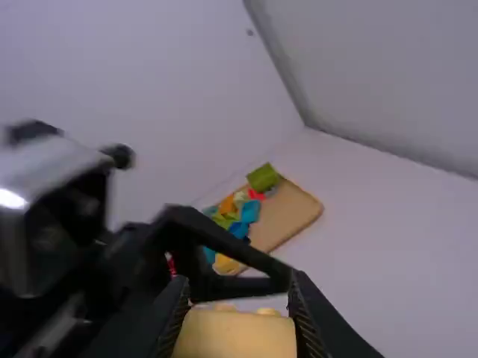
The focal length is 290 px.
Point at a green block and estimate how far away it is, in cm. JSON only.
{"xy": [261, 179], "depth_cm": 64.9}
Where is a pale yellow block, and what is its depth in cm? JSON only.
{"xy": [211, 333], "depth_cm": 7.6}
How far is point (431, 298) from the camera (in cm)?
30.5
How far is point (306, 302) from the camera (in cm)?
7.1
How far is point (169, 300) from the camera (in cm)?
7.3
